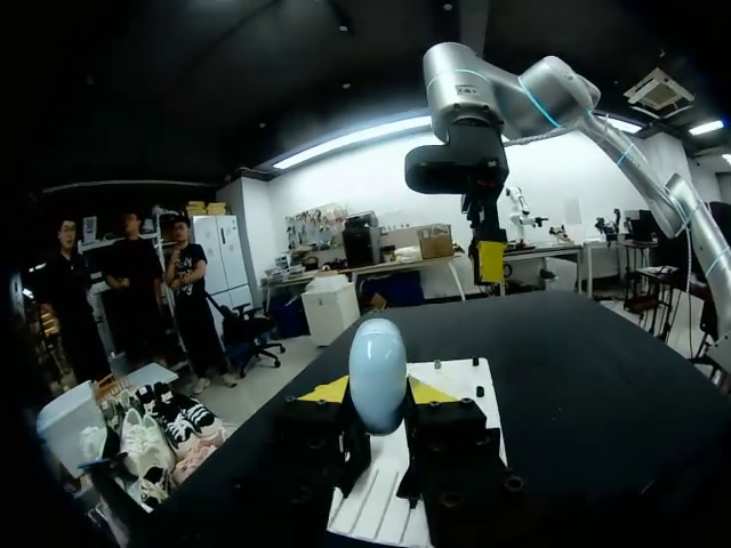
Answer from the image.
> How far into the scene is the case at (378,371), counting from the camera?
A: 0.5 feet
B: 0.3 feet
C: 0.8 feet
B: 0.3 feet
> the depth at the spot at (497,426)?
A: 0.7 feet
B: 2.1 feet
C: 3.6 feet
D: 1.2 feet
A: 0.7 feet
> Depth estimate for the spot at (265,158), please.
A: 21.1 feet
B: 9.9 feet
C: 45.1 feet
B: 9.9 feet
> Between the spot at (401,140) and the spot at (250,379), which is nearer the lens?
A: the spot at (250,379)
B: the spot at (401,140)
A: the spot at (250,379)
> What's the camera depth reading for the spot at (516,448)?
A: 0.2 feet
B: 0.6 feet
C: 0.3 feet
B: 0.6 feet
